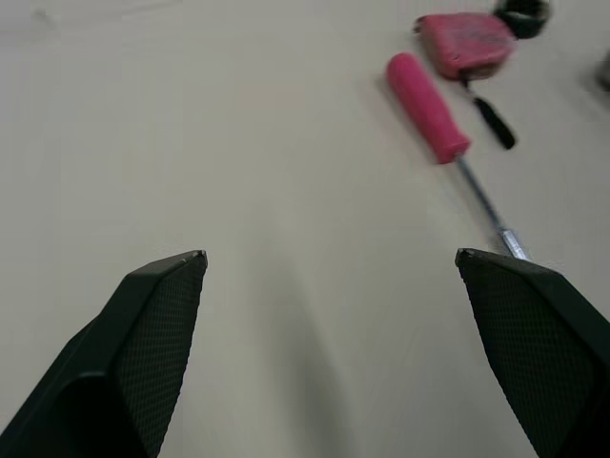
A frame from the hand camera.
### Pixel (310, 364) vs pixel (487, 67): is the first one nearer the camera? (yes/no)
yes

### Pixel (505, 69) — depth?
approximately 10.1 inches

### Guess how far pixel (374, 137) is from the lens.
approximately 9.1 inches

### Going by depth from the camera, is pixel (296, 333) the nearer one relative to pixel (498, 349)? (yes/no)
no

### Between pixel (310, 364) and pixel (374, 137), how far is it?
approximately 5.5 inches

### So how far away from us is pixel (505, 245) in this picture?
approximately 7.6 inches

